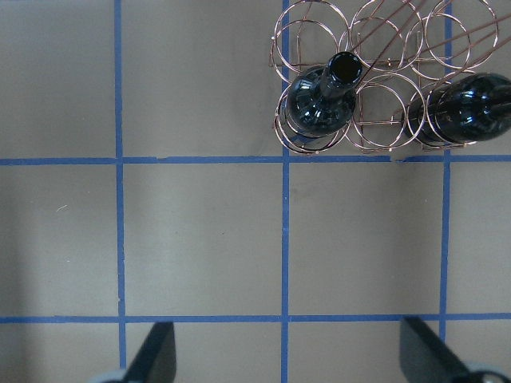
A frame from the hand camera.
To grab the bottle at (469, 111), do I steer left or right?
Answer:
right
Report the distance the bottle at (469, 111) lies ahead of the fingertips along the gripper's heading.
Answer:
22.9 cm
